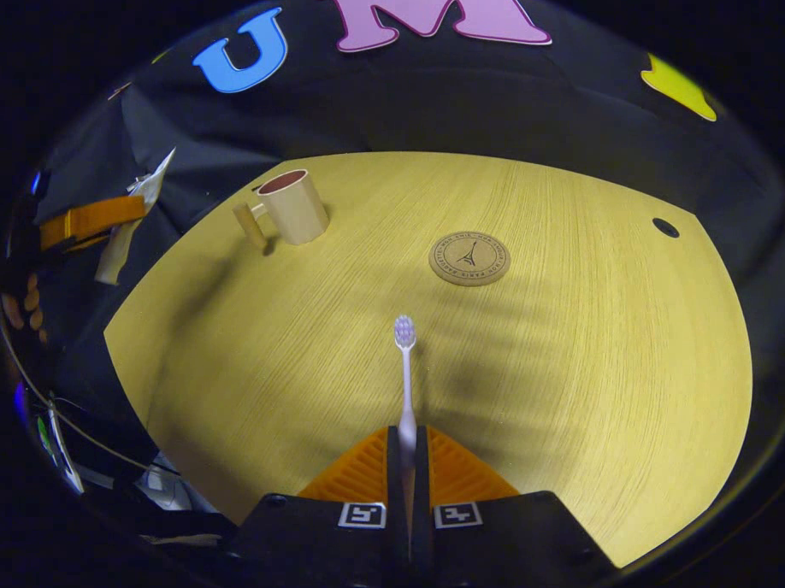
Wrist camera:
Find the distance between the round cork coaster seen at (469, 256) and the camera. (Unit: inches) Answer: About 12 in
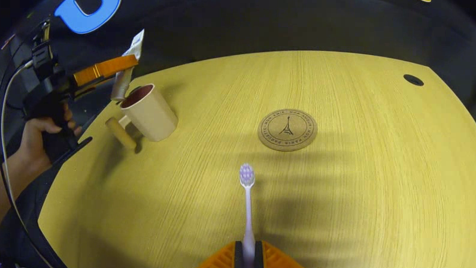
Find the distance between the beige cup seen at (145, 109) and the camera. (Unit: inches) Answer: About 11 in
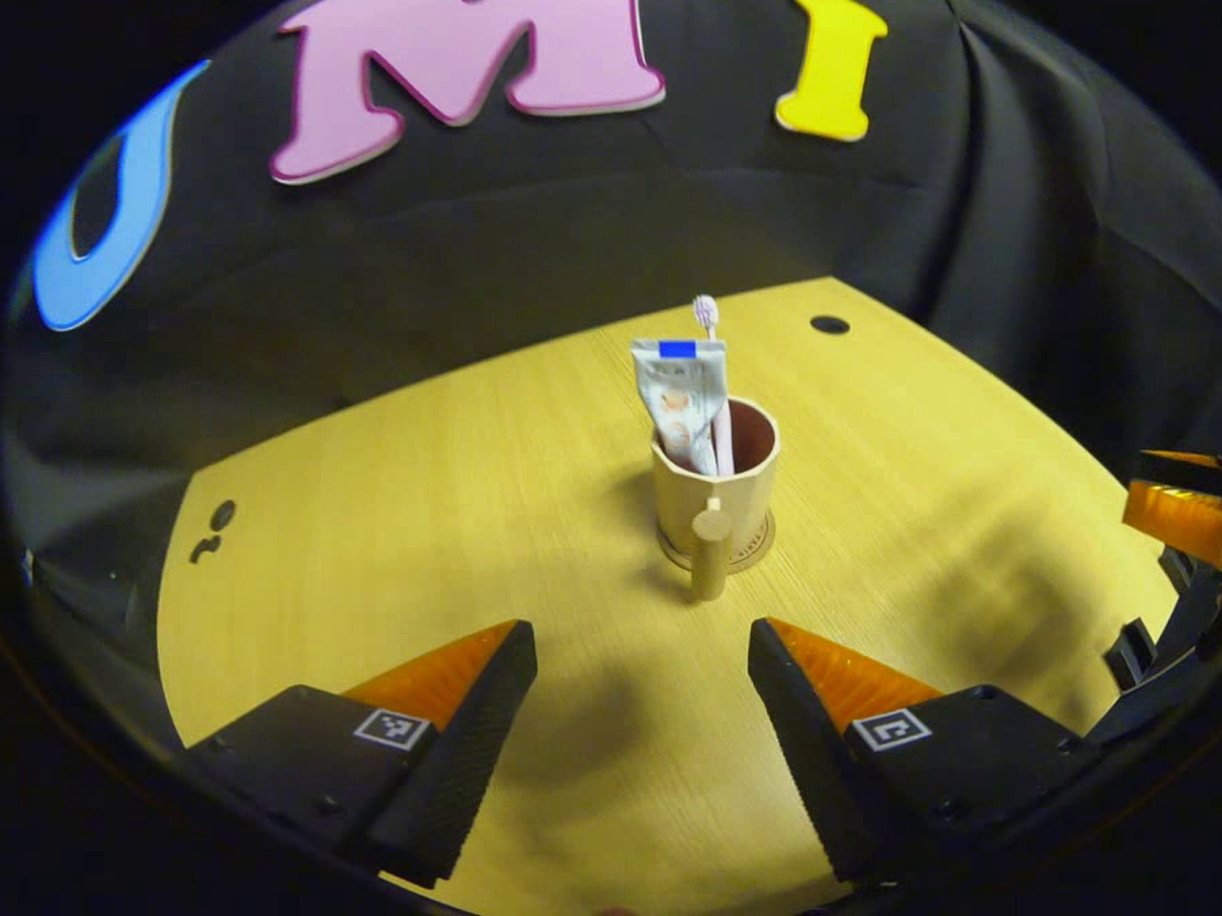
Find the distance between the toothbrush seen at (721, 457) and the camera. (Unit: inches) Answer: About 9 in
